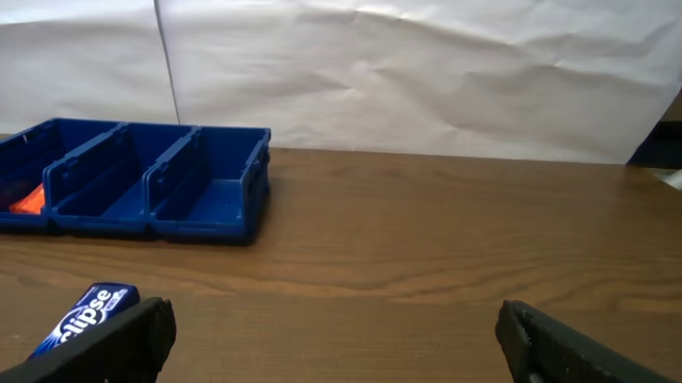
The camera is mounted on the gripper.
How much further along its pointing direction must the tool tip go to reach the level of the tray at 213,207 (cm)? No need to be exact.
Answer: Roughly 27 centimetres.
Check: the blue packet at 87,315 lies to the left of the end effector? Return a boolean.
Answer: true
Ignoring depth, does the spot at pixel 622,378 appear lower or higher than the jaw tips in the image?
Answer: In the image, the spot at pixel 622,378 appears lower than the jaw tips.
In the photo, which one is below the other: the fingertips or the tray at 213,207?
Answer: The fingertips appear below the tray at 213,207 in the photo.
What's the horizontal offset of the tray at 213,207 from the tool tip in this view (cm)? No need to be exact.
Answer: From here, 17 centimetres left.
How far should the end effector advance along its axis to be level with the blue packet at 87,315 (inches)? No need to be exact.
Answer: Close to 3 inches.
